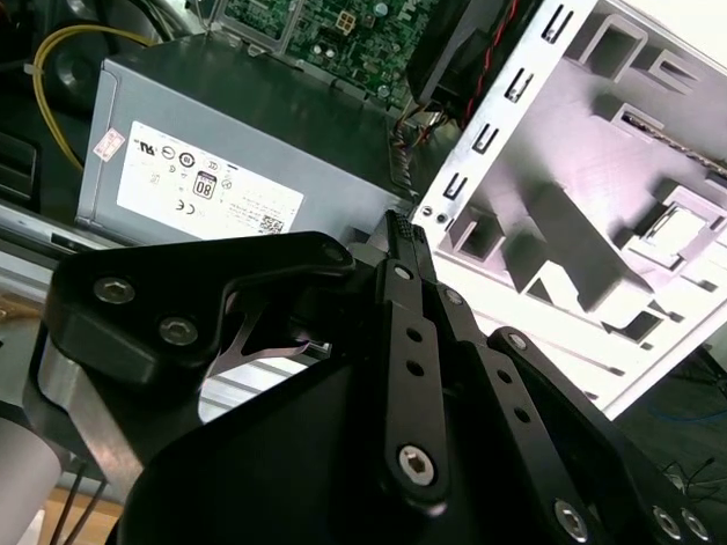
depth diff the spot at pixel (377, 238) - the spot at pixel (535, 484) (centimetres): 14
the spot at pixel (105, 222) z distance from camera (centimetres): 22
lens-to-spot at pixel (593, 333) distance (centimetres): 45
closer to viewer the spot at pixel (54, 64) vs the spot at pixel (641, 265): spot at pixel (54, 64)
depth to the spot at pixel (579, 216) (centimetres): 31
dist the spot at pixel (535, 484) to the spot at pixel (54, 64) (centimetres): 39
